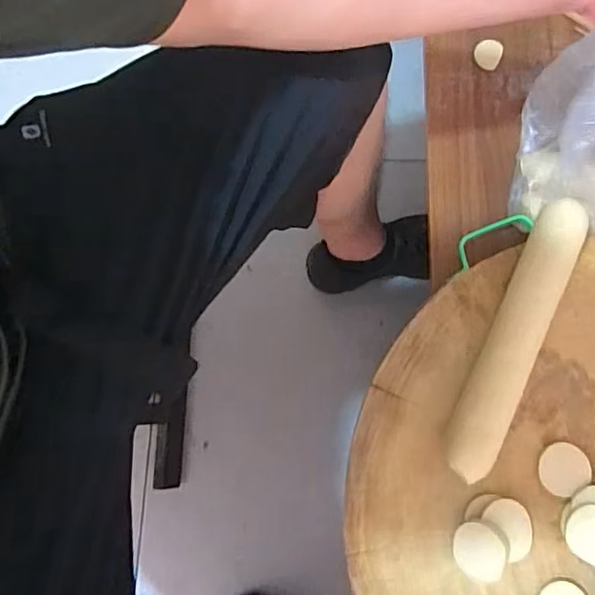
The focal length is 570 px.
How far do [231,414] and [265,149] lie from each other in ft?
1.853

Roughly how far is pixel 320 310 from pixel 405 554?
1.537ft

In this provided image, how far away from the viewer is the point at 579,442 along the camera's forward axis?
0.467m

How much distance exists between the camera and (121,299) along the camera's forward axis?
42.3cm

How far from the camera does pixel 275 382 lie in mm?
896

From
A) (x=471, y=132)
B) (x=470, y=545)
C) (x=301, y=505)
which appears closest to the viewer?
(x=470, y=545)

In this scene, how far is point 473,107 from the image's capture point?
58.7 cm

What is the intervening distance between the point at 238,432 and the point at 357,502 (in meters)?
0.425

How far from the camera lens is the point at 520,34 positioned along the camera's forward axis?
1.953 ft

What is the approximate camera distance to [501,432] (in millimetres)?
435

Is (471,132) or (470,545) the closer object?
(470,545)

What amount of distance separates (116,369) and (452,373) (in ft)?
0.874

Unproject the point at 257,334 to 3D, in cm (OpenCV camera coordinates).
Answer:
(-5.7, 5.3, 90.7)

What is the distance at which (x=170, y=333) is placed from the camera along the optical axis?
42.6 centimetres

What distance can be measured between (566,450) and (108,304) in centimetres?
37.8

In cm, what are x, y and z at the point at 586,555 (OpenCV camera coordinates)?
(22.5, 19.8, 43.7)

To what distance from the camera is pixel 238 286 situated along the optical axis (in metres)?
0.905

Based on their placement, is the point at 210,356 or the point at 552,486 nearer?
the point at 552,486

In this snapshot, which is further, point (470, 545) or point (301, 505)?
point (301, 505)

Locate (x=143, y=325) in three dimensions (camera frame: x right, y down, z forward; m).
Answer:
(-0.107, 0.018, 0.424)

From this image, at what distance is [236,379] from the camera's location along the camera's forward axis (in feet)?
2.961

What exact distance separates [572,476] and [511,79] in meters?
0.419

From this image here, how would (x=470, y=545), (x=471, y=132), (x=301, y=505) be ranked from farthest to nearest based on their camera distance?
(x=301, y=505), (x=471, y=132), (x=470, y=545)
